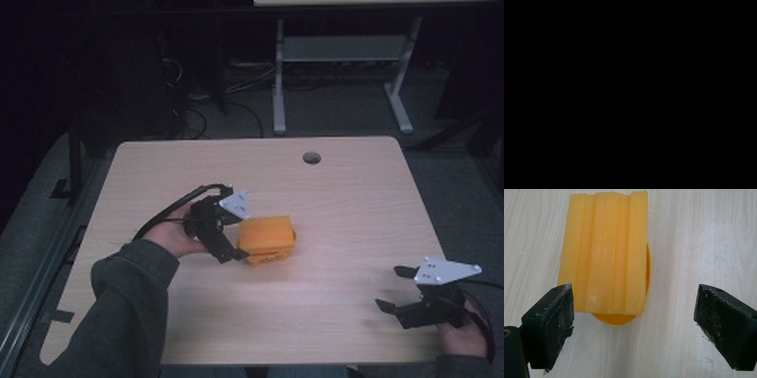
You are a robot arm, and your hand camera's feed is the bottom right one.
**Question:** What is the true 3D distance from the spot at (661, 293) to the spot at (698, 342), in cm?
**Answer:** Close to 6.9 cm.

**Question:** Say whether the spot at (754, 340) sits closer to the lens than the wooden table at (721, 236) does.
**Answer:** yes

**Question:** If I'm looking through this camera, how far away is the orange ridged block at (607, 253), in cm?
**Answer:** Approximately 13.7 cm.

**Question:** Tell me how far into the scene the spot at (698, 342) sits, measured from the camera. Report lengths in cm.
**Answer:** Close to 20.0 cm.

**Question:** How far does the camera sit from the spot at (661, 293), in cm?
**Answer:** It's roughly 21.5 cm from the lens.

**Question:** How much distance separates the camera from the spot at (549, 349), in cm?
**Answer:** Estimated at 6.7 cm.

